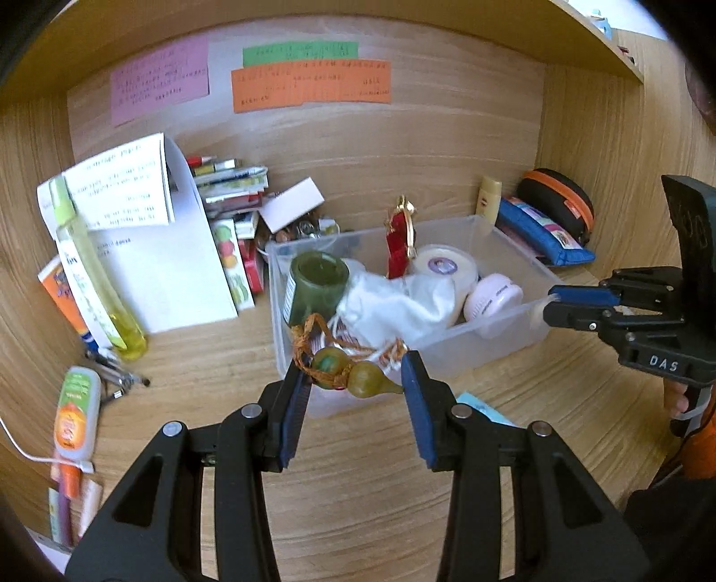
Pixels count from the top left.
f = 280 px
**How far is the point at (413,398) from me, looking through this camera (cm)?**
It's roughly 9.3 cm from the lens.

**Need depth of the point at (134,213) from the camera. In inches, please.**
Roughly 6.2 in.

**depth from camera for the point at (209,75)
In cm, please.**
About 22.3 cm.

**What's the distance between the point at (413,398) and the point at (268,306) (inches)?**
It's about 9.8 in.

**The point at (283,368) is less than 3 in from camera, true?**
No.

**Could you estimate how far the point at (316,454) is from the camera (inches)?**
The depth is 7.0 in.

